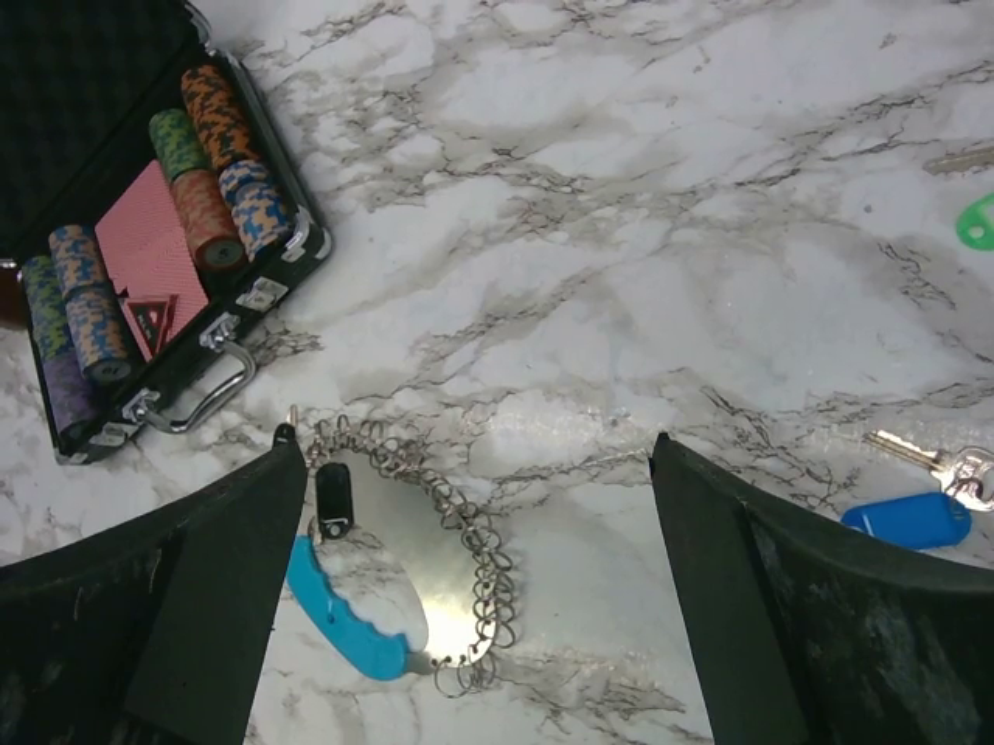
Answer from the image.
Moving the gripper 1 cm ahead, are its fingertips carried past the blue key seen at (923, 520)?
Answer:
No
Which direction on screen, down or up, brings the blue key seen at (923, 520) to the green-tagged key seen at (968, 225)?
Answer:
Up
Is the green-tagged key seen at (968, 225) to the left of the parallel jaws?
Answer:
No
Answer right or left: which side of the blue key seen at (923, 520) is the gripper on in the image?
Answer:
Left
